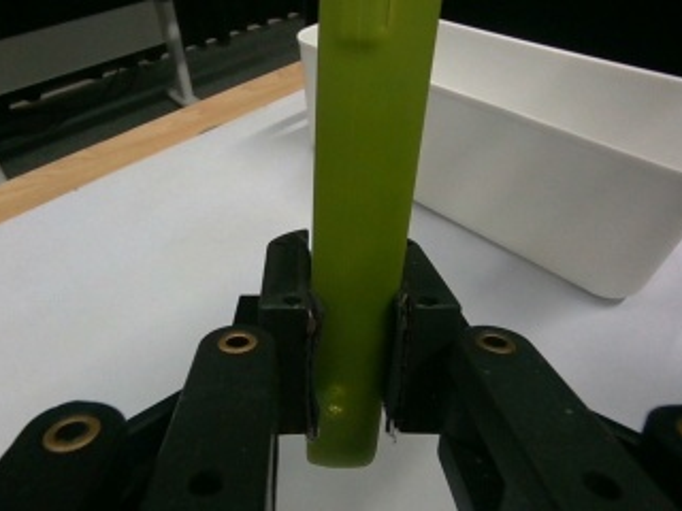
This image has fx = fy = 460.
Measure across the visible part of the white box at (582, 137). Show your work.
Real span ~ 13.3 cm
Edge pixels: (551, 268), (601, 61)
Span in pixels = sqrt((601 - 551)**2 + (268 - 61)**2) = 213 px
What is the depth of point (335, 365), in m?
0.089
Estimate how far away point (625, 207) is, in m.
0.227
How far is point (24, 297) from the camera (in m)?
0.298
